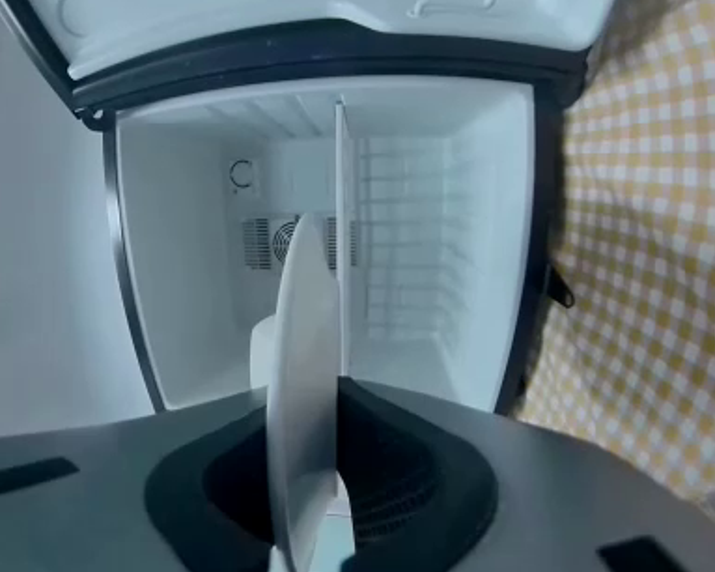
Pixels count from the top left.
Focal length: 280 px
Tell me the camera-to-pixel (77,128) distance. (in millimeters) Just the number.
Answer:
864
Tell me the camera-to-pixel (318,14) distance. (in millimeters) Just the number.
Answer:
121
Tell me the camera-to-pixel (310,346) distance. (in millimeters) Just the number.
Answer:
95
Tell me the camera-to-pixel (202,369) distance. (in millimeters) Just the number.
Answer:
390
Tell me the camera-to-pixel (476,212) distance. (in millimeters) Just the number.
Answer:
337
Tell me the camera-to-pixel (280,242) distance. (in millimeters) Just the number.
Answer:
446
